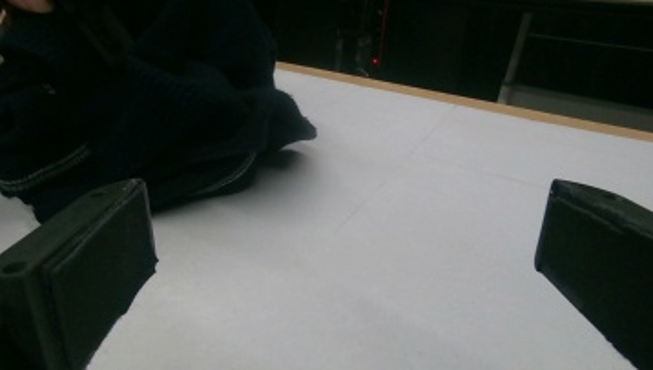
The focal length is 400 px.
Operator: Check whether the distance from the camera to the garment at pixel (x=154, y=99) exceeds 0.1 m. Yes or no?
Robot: Yes.
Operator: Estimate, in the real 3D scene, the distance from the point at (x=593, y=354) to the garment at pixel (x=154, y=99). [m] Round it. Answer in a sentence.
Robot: The garment at pixel (x=154, y=99) lies at a distance from the point at (x=593, y=354) of about 0.25 m.
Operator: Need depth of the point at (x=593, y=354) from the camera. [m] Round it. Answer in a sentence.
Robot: The photo places the point at (x=593, y=354) at a depth of 0.18 m.
